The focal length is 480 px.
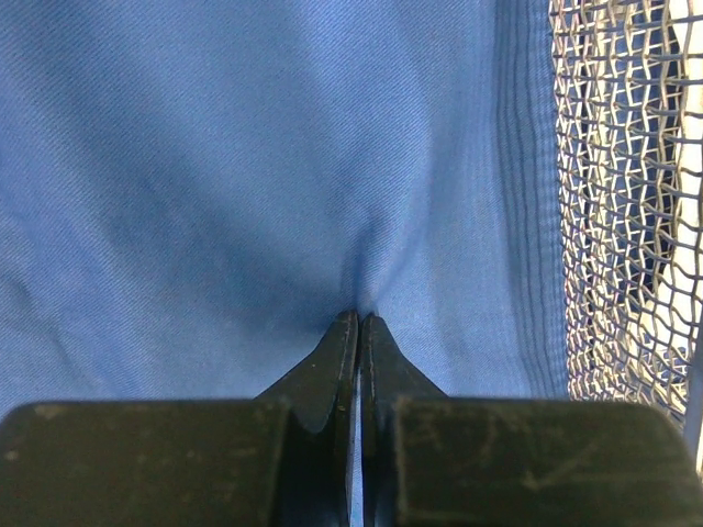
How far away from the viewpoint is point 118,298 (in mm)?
135

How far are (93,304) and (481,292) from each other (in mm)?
118

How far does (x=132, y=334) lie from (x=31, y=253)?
34 millimetres

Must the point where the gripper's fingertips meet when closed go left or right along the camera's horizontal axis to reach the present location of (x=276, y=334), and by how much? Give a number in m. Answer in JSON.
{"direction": "left", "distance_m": 0.025}

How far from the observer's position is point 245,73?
11.7cm

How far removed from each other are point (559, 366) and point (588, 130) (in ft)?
0.284

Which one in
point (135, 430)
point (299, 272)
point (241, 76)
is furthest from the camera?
point (299, 272)

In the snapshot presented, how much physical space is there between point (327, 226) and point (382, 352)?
0.147ft

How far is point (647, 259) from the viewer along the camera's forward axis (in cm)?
14.8

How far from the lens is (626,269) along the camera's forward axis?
0.152 metres

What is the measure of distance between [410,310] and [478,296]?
24 millimetres

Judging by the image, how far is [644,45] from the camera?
0.124 metres

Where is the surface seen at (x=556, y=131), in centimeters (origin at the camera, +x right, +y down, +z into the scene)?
(6.0, -3.8, 13.6)

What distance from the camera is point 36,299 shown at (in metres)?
0.131

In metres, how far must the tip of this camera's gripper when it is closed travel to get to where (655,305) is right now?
0.099

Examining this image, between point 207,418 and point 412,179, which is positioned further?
point 412,179

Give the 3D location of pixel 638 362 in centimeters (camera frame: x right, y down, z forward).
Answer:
(10.0, 3.4, 16.1)

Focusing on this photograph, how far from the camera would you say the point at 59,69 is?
0.358 feet

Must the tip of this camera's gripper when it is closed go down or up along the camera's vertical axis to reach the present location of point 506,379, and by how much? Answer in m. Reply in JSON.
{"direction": "down", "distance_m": 0.024}

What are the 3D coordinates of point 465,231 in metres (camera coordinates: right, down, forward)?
(0.035, -0.010, 0.146)

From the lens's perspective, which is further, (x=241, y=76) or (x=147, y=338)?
(x=147, y=338)

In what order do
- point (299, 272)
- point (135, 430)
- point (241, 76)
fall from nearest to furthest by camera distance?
point (135, 430)
point (241, 76)
point (299, 272)

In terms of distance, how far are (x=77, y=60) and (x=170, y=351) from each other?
0.082 meters

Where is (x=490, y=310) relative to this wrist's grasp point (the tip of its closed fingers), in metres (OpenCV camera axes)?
(0.046, -0.003, 0.010)

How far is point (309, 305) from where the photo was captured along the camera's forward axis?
146 millimetres

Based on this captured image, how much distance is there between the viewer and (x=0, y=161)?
0.378ft
